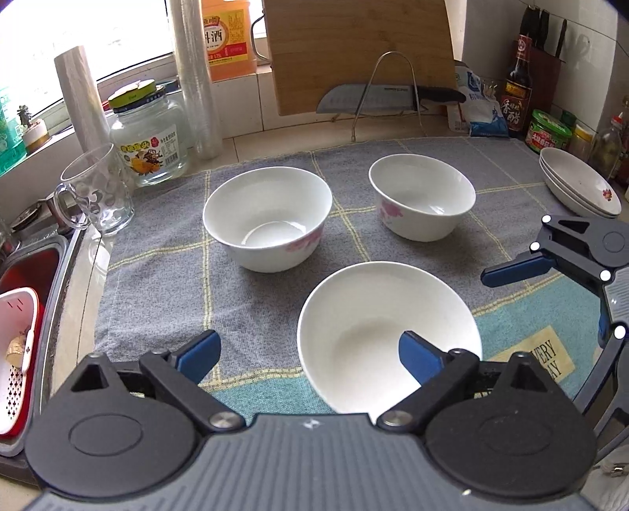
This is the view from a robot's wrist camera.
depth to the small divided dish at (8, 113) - not in the image
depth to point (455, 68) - 431 millimetres
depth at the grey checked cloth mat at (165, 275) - 262 millimetres
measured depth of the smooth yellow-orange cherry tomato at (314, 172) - not visible
